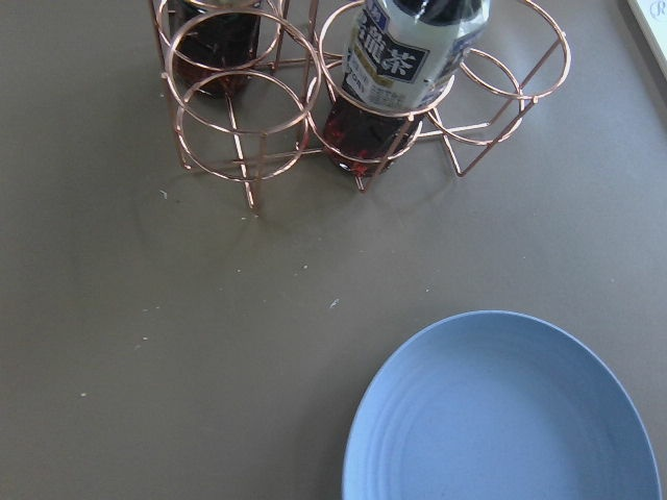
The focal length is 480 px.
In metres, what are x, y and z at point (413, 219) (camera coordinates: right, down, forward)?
(0.064, -0.027, 0.394)

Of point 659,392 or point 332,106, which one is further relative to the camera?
point 659,392

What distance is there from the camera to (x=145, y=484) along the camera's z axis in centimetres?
30.1

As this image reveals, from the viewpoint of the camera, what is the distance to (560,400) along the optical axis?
0.365 m

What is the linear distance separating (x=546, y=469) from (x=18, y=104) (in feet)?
1.552

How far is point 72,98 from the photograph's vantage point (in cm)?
36.9

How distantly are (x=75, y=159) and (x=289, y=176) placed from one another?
0.515 ft

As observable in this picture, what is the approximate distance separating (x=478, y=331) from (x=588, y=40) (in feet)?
1.134

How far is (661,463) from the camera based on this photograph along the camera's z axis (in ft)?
1.227

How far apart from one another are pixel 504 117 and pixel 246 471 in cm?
36.5

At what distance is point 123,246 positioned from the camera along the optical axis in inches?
13.50

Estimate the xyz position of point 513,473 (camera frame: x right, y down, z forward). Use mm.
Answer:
(128, 158, 347)

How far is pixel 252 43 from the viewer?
34.2 centimetres

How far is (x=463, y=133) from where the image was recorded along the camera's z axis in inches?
16.90

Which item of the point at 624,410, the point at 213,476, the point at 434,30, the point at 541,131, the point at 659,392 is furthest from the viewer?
the point at 541,131

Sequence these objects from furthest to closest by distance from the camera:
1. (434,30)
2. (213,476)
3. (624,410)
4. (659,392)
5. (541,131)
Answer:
(541,131)
(659,392)
(624,410)
(213,476)
(434,30)

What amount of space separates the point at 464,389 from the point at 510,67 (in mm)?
307

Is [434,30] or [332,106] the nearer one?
[434,30]

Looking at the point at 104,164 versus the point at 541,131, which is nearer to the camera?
the point at 104,164

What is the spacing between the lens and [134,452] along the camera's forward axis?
305mm

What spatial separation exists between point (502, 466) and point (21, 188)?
1.297 ft

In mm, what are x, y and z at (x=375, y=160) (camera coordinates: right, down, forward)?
(30, -65, 345)

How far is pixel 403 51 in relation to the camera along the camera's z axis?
238 millimetres
